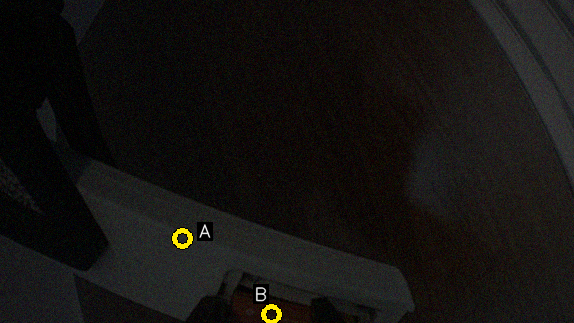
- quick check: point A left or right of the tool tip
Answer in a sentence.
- Horizontally, point A is offset from the gripper to the left.
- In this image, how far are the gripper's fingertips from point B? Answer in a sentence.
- Measured from the fingertips, point B is 0.3 cm away.
